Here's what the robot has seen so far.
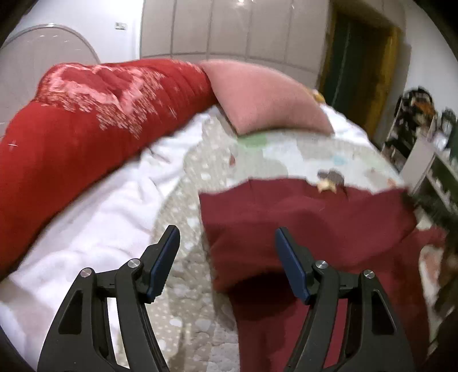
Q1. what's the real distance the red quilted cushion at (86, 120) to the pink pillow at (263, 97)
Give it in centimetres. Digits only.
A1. 39.2

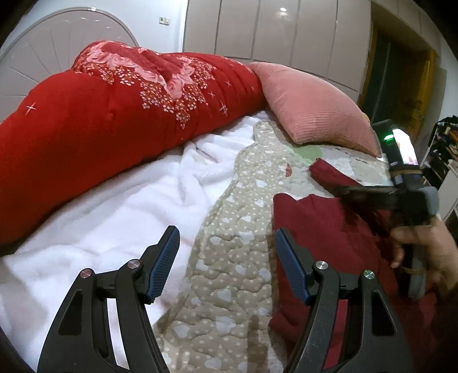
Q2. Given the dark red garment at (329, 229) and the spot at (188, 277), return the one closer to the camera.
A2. spot at (188, 277)

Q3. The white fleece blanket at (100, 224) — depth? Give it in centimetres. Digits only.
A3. 17.2

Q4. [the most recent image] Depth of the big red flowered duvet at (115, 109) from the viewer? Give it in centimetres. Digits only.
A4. 17.0

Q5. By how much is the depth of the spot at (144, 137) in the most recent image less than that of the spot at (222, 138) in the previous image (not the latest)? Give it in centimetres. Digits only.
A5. 18.7

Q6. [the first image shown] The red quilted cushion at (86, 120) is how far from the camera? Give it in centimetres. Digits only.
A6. 19.5

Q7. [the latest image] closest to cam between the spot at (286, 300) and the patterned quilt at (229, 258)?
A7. spot at (286, 300)

